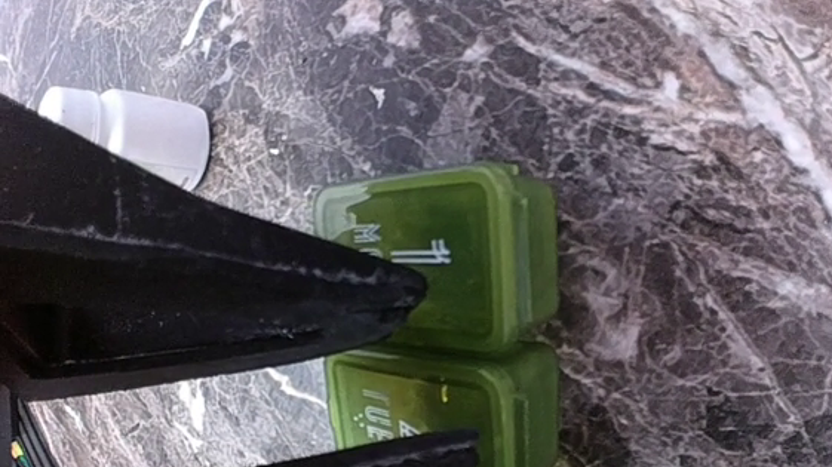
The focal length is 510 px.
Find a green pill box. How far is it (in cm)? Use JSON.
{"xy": [476, 227], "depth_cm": 7.2}
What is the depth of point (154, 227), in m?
0.044
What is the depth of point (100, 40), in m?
0.174
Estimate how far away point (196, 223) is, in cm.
4.7
